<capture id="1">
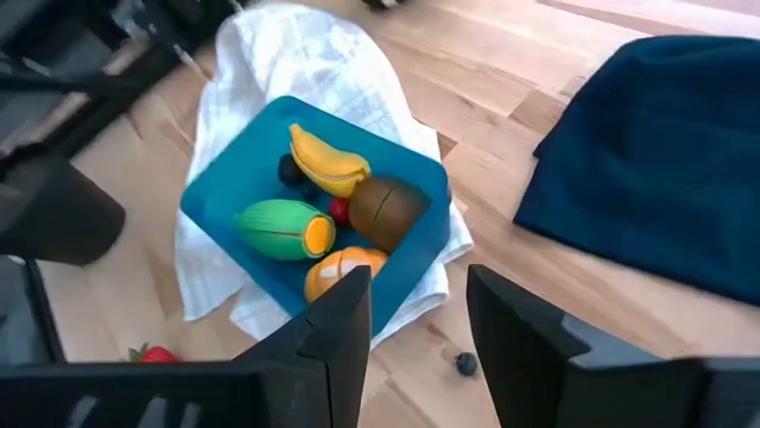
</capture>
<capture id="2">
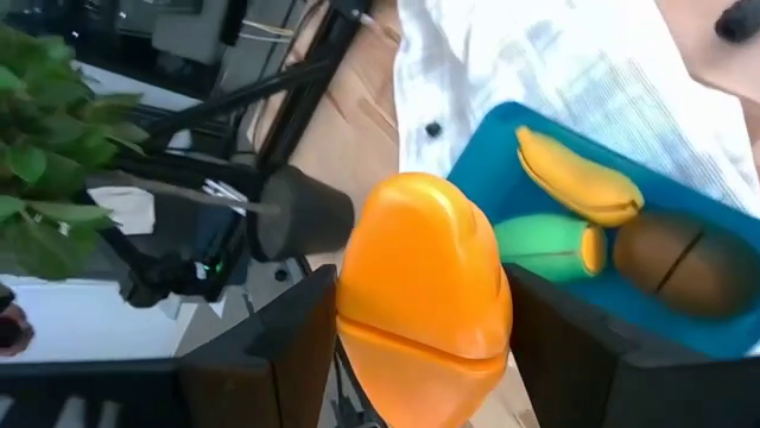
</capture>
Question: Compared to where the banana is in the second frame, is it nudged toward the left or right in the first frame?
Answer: left

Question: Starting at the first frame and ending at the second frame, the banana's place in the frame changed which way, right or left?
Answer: right

